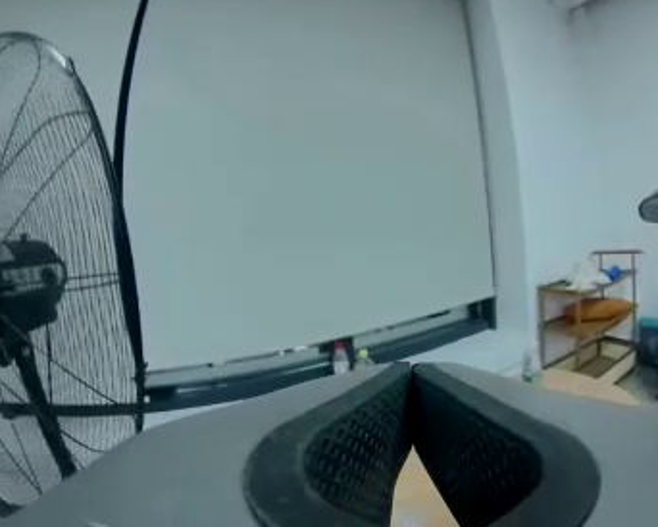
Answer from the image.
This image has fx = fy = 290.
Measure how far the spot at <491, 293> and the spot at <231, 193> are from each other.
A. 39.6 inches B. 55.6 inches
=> B. 55.6 inches
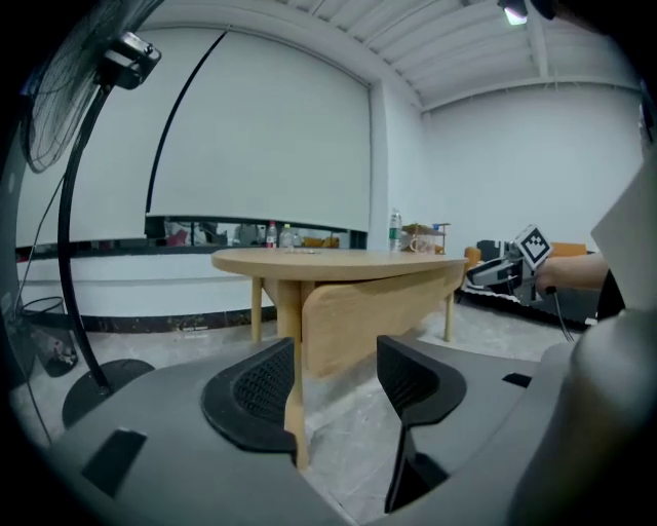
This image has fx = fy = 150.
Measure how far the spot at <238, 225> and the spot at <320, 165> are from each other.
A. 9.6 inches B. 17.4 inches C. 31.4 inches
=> C. 31.4 inches
